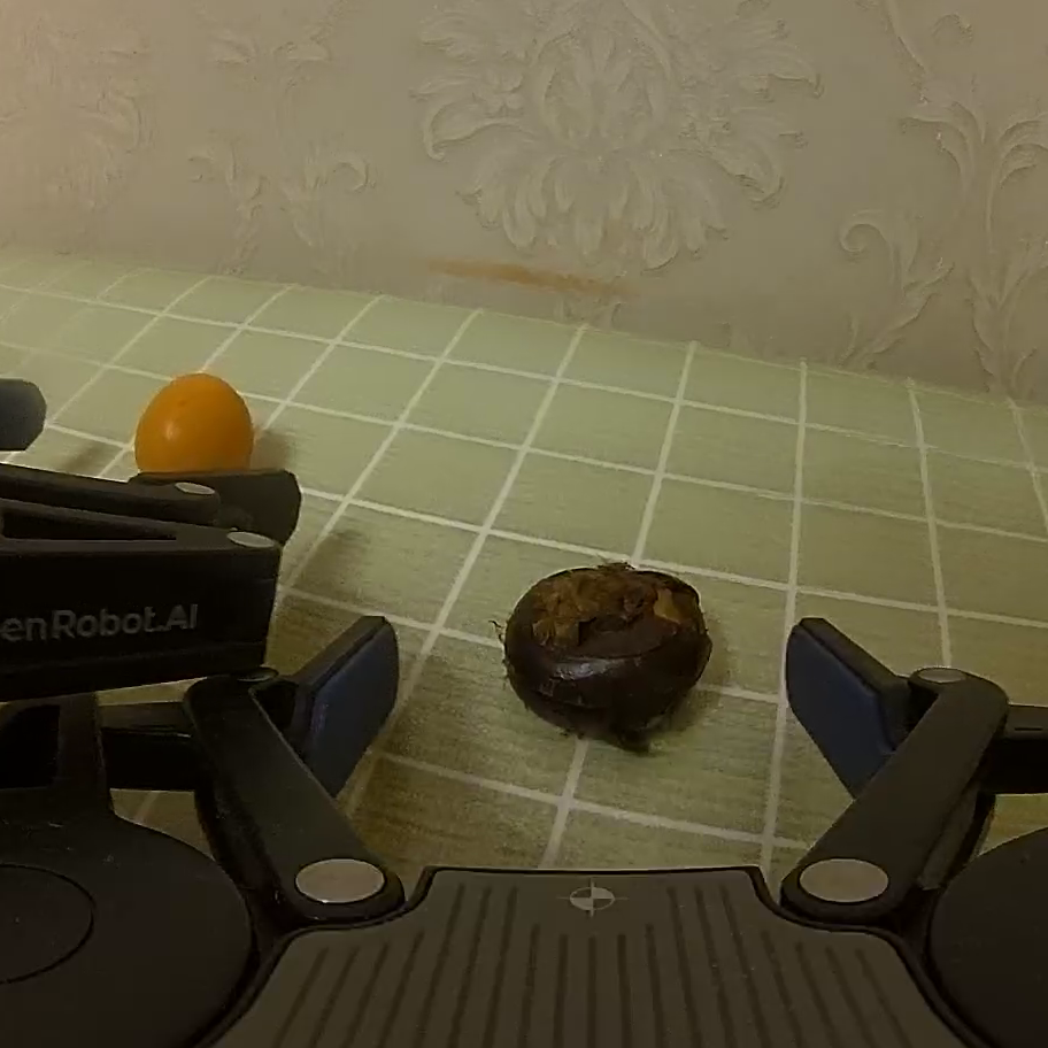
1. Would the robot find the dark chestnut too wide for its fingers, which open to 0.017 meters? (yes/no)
yes
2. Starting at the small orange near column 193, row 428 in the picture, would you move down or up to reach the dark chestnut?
down
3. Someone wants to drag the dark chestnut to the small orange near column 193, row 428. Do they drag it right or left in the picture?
left
